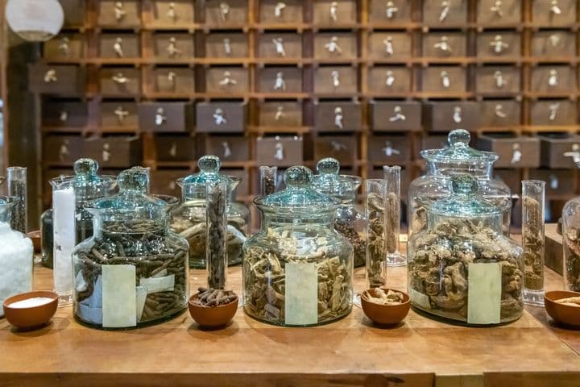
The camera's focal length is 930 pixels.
Q1. From where this photo was taken, how far away is the small clay bowl at x=212, y=313? Use feet. Reply in plain English.
A1. It's about 5.1 feet away.

Q2. What distance separates the white label on jar at x=301, y=293 from the small clay bowl at x=212, y=313? Use feet. Reply in plain English.
A2. It's about 0.5 feet.

Q3. Looking at this photo, what's the depth of the white label on jar at x=301, y=293? Use feet. Reply in plain English.
A3. Maybe 5.1 feet.

Q4. Depth to the glass cylinder tube at x=533, y=239, please. Use feet. Reply in plain English.
A4. I'd say 5.7 feet.

Q5. I'd like the distance from the camera to the glass jar at x=297, y=258. Use feet. Reply in plain English.
A5. That's 5.1 feet.

Q6. Between the point at x=192, y=210 and the point at x=39, y=314, which is at greater depth? Reply in plain English.
A6. The point at x=192, y=210 is deeper.

